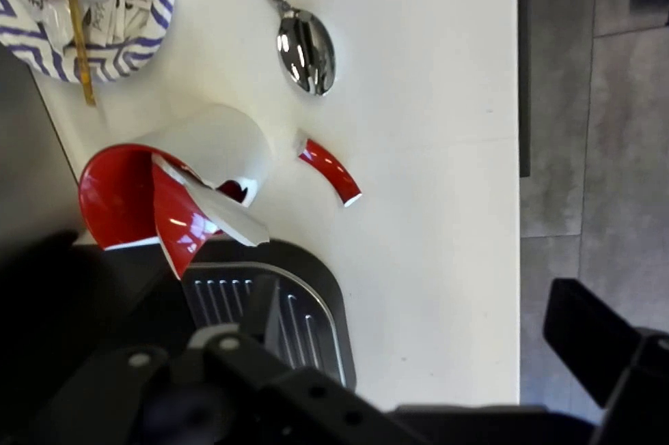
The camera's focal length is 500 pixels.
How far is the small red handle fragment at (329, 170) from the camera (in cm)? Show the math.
Real size ≈ 5.3 cm
Edges: (305, 144), (357, 199)
Size in pixels = √((357 - 305)² + (199 - 144)²) = 76 px
Depth = focal length × real size / size in pixels = 500 × 5.3 / 76 = 34.9 cm
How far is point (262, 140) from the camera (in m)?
0.359
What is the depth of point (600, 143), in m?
1.109
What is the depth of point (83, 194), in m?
0.295
